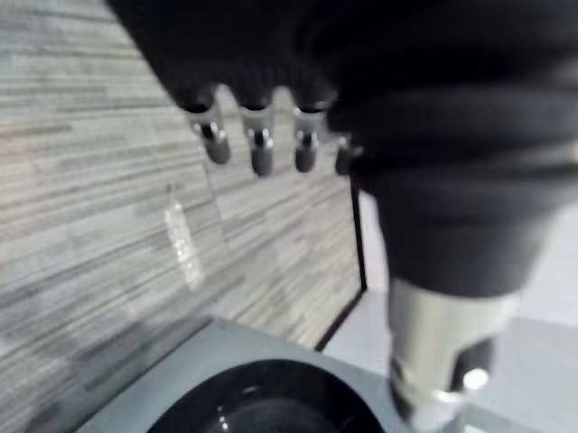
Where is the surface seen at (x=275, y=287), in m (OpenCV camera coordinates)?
(-0.077, 0.253, 1.078)

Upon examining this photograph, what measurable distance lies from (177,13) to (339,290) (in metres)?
1.562

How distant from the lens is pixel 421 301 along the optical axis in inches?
2.62

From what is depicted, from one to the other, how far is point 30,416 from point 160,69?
2.433ft

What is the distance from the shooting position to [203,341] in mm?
732

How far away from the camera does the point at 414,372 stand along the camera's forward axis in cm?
7.7

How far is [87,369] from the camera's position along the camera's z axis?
0.578m

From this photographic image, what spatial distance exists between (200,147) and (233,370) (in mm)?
583

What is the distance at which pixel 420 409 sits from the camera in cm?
8.9

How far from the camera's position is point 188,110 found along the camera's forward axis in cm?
11.7

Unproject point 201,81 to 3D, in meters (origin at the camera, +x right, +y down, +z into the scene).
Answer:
(-0.030, -0.046, 0.090)

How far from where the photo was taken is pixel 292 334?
1.183m

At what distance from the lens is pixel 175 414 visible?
1.666ft

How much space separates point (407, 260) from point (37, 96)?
27.67 inches

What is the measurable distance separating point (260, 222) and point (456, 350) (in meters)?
0.946

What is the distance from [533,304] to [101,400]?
5.624 ft

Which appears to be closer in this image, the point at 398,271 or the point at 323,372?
the point at 398,271

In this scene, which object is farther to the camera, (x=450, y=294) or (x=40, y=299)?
(x=40, y=299)

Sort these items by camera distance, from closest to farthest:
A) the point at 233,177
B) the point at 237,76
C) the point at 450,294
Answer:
the point at 450,294 < the point at 237,76 < the point at 233,177

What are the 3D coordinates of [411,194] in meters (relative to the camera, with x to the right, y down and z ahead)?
(0.026, -0.006, 0.061)

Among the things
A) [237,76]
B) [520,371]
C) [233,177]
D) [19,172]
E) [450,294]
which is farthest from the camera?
[520,371]

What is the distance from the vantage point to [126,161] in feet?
2.056

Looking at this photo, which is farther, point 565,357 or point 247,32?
point 565,357
